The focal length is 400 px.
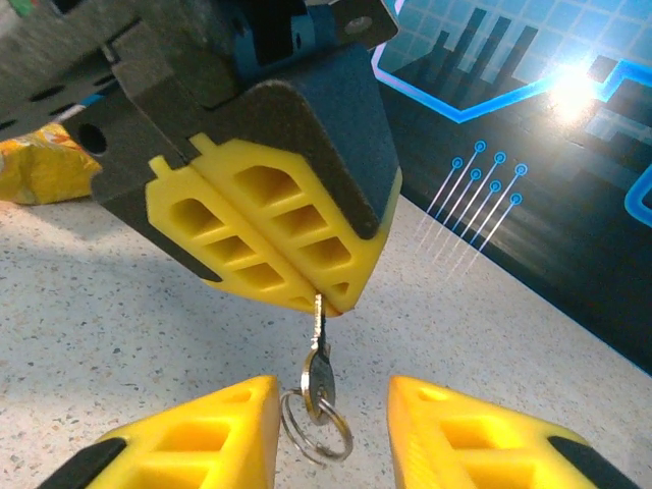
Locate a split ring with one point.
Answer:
(316,428)

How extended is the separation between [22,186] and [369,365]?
28.4cm

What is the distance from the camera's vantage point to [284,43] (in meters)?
0.074

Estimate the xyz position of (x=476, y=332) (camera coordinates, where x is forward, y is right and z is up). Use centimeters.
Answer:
(39.9, 14.9, -8.4)

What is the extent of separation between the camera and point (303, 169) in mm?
71

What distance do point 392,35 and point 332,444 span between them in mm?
213

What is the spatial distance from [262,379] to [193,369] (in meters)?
0.169

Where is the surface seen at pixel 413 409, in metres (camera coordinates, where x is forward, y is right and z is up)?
(0.072, 0.016, -0.029)

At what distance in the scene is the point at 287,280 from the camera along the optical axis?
98 millimetres

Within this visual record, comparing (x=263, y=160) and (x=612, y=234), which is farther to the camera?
(x=612, y=234)

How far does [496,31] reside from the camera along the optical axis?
1.930ft

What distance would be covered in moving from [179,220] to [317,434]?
189 millimetres

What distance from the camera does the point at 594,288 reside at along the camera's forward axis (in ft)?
1.755

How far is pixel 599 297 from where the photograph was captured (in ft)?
1.746

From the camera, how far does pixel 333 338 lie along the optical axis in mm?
309

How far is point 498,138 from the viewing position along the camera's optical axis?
602 mm

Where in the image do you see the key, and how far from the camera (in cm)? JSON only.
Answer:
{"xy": [320, 372], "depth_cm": 9.3}

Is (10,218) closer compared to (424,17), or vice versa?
(10,218)

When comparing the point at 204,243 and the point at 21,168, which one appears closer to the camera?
the point at 204,243
